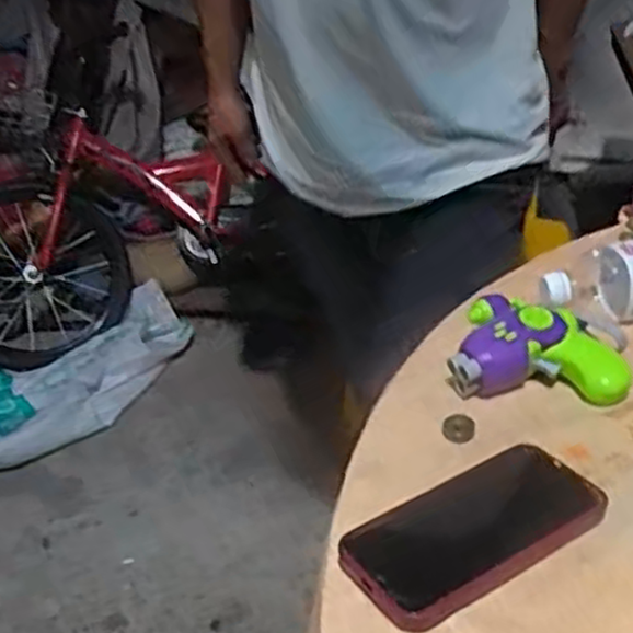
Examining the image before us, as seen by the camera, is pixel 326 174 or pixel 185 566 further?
pixel 185 566

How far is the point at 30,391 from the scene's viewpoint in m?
1.832

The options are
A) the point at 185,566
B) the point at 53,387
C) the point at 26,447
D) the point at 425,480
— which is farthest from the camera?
the point at 53,387

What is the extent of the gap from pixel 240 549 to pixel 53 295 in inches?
31.64

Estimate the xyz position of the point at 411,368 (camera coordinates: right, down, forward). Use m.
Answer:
(0.076, 0.042, 0.648)

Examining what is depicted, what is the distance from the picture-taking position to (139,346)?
1.884 meters

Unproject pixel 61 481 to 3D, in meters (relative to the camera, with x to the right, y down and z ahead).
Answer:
(-0.497, 0.322, 1.597)

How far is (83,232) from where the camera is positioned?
6.465ft

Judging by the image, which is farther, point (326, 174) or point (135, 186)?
point (135, 186)

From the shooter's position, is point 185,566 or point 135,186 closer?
point 185,566

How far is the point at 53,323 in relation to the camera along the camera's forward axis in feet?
6.554

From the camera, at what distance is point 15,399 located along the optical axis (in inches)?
68.55

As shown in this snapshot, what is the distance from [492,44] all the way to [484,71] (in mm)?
35

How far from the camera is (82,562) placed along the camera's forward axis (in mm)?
1442

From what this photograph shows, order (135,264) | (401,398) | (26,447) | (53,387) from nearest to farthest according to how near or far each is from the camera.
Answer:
(401,398)
(26,447)
(53,387)
(135,264)

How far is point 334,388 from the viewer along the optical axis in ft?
5.596

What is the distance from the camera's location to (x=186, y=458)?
5.427ft

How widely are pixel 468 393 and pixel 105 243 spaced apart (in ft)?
5.022

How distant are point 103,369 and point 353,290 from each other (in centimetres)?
61.5

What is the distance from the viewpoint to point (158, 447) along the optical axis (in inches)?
66.11

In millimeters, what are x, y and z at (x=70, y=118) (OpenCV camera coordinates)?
(-539, -433, 1823)

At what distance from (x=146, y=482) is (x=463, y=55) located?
3.410 ft

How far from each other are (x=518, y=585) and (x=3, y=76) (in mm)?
1726
